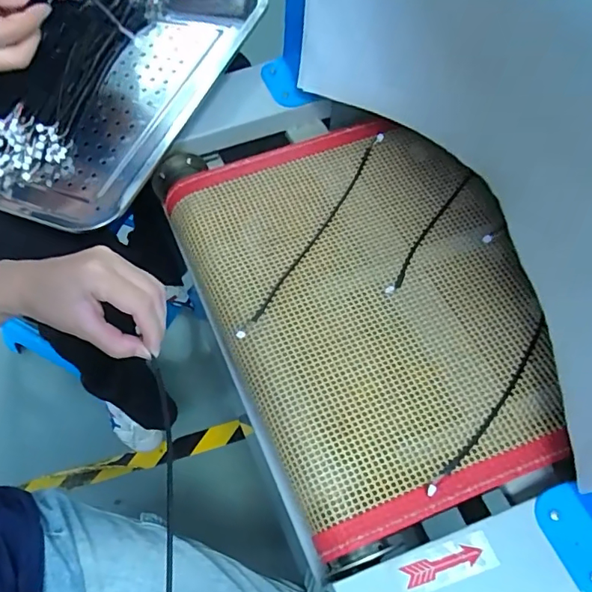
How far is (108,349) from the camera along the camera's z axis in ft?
1.090

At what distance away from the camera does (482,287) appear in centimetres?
48.8

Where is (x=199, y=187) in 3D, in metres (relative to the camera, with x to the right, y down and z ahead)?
(-0.104, -0.108, 0.536)

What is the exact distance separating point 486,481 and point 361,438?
97 millimetres

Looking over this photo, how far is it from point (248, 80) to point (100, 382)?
0.463 m

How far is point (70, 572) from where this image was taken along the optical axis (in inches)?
14.62

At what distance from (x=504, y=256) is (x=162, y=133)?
13.94 inches

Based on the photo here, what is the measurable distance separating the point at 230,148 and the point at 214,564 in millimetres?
447

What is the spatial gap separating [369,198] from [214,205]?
0.514 feet

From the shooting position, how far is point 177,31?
0.662 metres

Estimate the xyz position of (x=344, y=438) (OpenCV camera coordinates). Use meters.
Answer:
(0.037, 0.116, 0.394)

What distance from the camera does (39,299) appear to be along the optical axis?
0.326 meters

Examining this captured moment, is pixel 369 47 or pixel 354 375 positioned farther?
pixel 369 47

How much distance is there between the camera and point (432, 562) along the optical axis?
336 millimetres

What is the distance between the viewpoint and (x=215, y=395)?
1.020m

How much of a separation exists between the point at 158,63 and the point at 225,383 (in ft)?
2.015

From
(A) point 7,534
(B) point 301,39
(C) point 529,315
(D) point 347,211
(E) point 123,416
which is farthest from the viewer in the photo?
(E) point 123,416

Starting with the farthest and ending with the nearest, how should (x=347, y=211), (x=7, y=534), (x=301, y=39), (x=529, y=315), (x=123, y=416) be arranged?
(x=123, y=416)
(x=301, y=39)
(x=347, y=211)
(x=529, y=315)
(x=7, y=534)

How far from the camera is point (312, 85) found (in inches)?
22.24

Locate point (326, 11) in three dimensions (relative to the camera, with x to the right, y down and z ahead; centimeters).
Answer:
(2.4, -26.9, 54.3)

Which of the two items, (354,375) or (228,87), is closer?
(354,375)

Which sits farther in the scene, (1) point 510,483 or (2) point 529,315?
(2) point 529,315

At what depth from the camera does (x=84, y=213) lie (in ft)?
1.618
